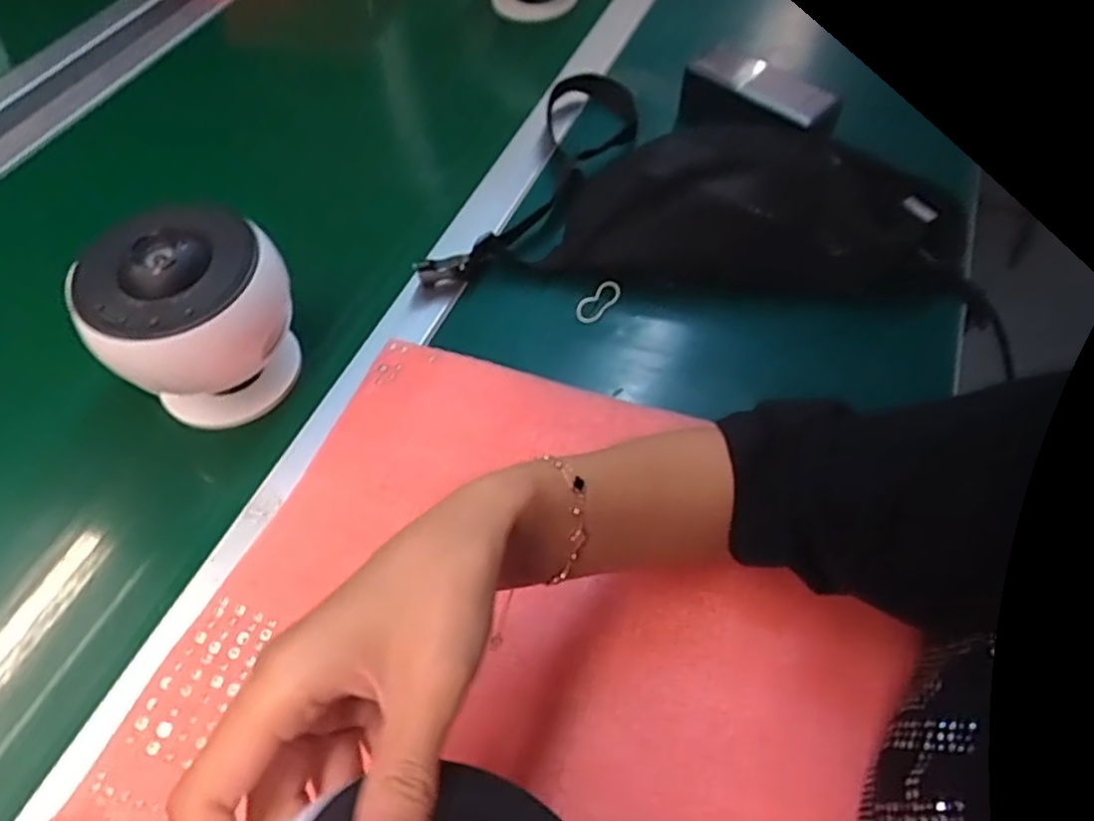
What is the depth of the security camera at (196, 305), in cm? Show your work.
Edges: (66, 308), (293, 308)
Actual span ≈ 14.0 cm
Span in pixels = 293 − 66 = 227 px
Focal length ≈ 700 px
Depth = focal length × actual span ÷ span in pixels = 700 × 14.0 ÷ 227 = 43.2 cm
